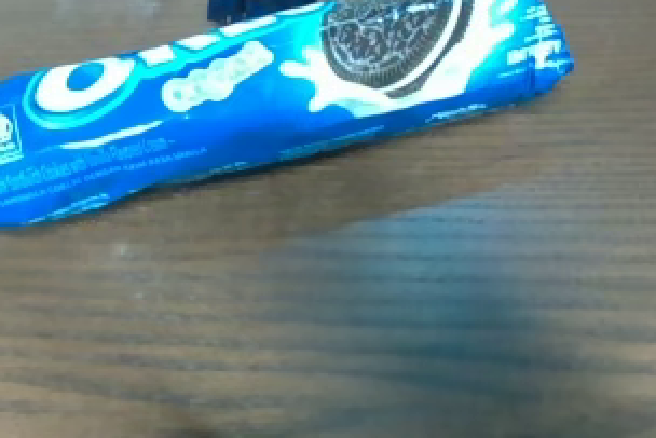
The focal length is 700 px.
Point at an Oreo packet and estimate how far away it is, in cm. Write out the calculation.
Pixel: (329, 76)
Endpoints: (232, 25), (264, 164)
Size in pixels = sqrt((264 - 232)**2 + (164 - 25)**2) = 143 px
True size ~ 4.0 cm
Depth = focal length * true size / size in pixels = 700 * 4.0 / 143 = 19.6 cm
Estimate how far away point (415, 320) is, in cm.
19.7
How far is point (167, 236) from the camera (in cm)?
21.6
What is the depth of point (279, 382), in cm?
19.1
